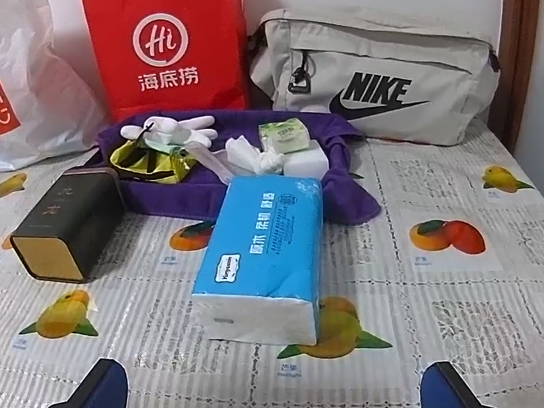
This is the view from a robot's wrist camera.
**Would the centre of the photo get closer to the white glove if the white glove were nudged slightly leftward?
(A) no (B) yes**
(A) no

**In a top-to-bottom list of what's in the photo, would the small green tissue packet at (281, 135) be placed after the blue tissue pack?
(A) no (B) yes**
(A) no

**If the image were rotated by two quarter turns, would the white glove sit on the right or left?
(A) right (B) left**
(A) right

**If they were exactly equal in size, which would fill less of the frame: the blue tissue pack or the small green tissue packet at (281, 135)?
(A) the small green tissue packet (B) the blue tissue pack**
(A) the small green tissue packet

**Which side of the image, right or left, is farther from the dark tin box at (67, 224)?
(A) right (B) left**
(A) right

